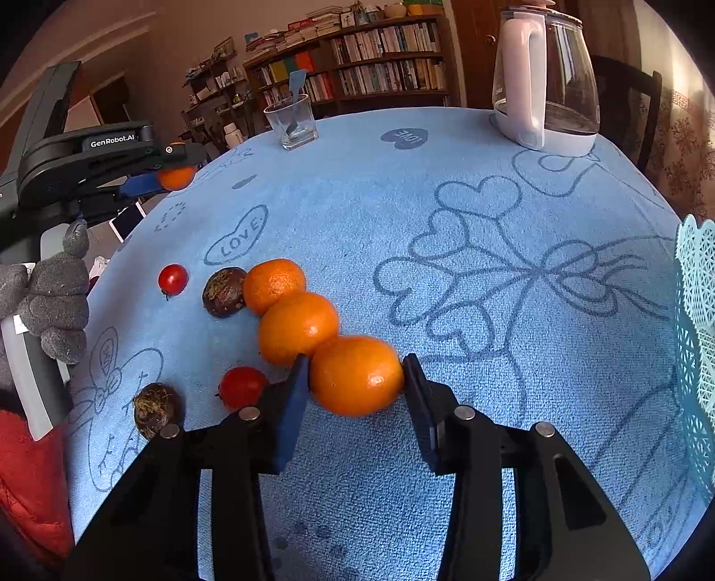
depth from camera for the surface at 476,120
=> about 31.2 cm
For this image, determine the depth of the surface at 427,104.
=> about 146.6 cm
What depth does the camera see the surface at 473,176 at?
=> about 21.6 cm
Tell me how far it is between the surface at 476,120 and the surface at 569,211.
=> about 23.6 cm
Compute the norm of the vector from the surface at 325,260 to the surface at 284,429.
=> about 13.7 cm
Depth of the surface at 569,211 from the viewer?
=> about 16.4 cm
Is the surface at 325,260 nearer than 40 cm to the camera or not?
=> yep
